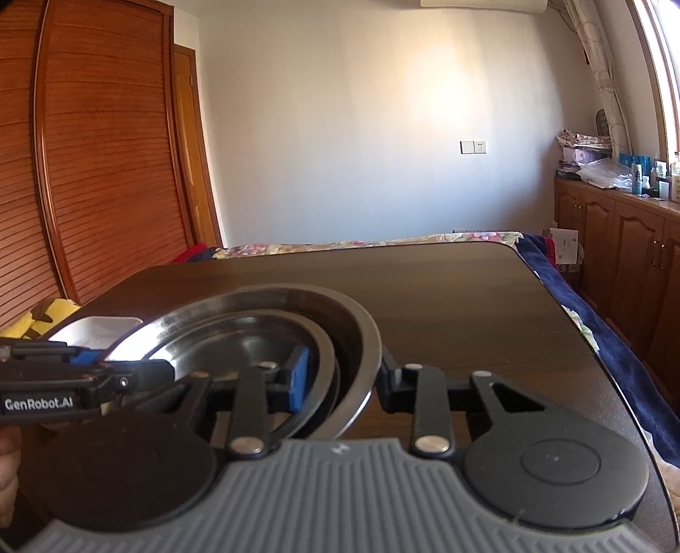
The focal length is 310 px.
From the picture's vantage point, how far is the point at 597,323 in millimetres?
616

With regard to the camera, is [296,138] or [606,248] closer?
[606,248]

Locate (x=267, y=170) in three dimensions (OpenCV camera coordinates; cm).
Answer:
(-54.5, -79.0, 214.0)

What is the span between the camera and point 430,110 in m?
1.76

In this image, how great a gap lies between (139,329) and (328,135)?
6.743 ft

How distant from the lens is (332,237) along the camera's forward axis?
7.295ft

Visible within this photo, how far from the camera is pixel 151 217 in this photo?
110.1 centimetres

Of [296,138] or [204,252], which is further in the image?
[296,138]

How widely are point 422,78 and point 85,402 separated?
2175mm

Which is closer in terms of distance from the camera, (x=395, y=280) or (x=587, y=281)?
(x=395, y=280)

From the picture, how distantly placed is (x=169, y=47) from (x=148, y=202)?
0.78 m

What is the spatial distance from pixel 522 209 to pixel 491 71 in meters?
0.96

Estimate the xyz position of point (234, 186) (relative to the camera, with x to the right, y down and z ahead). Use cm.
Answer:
(-83.1, -70.9, 224.1)

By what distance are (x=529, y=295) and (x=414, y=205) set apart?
184.1 cm

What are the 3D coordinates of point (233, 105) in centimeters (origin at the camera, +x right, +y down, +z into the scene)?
(-81.5, -130.4, 199.5)

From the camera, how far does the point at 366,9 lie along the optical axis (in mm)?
1550

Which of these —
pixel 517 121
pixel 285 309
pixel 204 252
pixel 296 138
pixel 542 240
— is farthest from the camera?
pixel 296 138

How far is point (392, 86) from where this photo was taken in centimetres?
174.5

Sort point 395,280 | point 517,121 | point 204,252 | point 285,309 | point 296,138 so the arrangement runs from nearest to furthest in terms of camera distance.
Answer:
point 285,309, point 395,280, point 204,252, point 517,121, point 296,138

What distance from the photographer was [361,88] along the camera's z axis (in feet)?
5.88

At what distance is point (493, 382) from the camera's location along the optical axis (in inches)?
3.02

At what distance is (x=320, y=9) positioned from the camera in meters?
1.60

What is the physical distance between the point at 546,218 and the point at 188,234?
217.1cm
